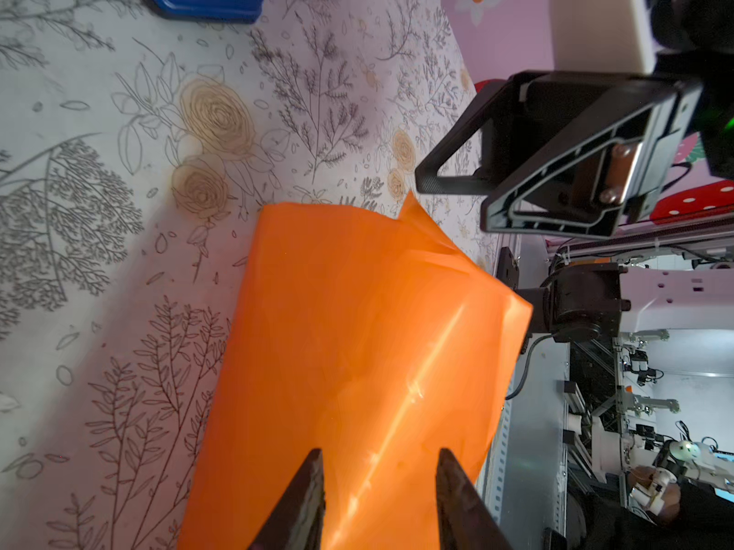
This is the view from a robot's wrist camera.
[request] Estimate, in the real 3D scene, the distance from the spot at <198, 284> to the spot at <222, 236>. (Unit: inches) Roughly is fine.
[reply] 1
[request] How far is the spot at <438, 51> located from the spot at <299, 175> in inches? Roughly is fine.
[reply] 11
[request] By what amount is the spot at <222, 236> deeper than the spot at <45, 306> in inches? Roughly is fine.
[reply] 2
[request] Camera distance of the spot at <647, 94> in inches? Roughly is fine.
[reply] 5
